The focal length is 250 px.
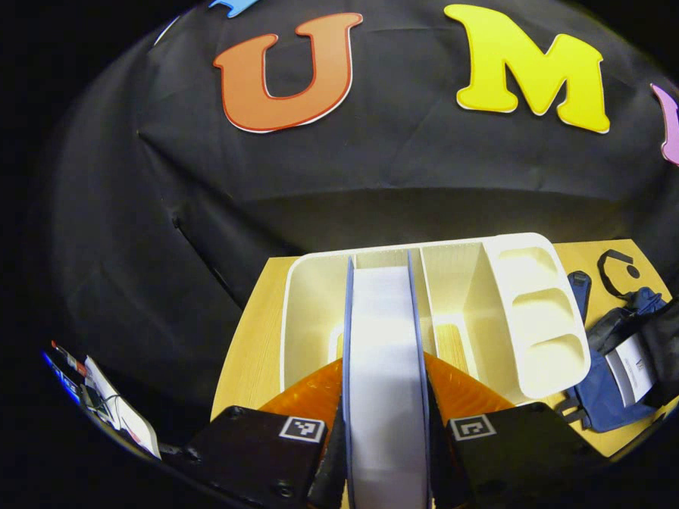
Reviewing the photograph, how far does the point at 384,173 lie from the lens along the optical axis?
42.1 cm

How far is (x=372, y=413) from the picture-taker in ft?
0.287

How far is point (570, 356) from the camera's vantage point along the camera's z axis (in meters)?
0.146

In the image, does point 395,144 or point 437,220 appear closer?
point 395,144

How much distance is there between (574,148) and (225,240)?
2.920ft

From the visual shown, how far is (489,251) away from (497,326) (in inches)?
4.17

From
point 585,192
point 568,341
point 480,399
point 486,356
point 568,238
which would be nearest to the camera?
point 480,399

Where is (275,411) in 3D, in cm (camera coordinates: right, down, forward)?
(-3.2, 7.4, 7.9)

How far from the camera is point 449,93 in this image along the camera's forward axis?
29.3cm

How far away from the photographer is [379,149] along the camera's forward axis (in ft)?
1.290

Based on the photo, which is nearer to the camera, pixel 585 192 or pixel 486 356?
pixel 486 356

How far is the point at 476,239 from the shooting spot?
26.3cm

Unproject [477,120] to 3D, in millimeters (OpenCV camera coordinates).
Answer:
(228, -277, 312)

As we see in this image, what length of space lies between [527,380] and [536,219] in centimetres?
42.2

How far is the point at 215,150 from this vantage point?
0.421 metres

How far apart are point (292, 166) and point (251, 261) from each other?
364 millimetres

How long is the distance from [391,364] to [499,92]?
0.484 m

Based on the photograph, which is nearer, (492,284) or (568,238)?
(492,284)

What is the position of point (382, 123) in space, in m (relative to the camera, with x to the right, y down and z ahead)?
(0.063, -0.262, 0.360)

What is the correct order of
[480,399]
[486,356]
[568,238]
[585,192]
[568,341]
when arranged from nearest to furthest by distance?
[480,399] < [568,341] < [486,356] < [585,192] < [568,238]

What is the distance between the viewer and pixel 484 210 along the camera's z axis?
0.418 metres

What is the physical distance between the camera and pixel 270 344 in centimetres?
41.8

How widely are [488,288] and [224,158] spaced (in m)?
0.550
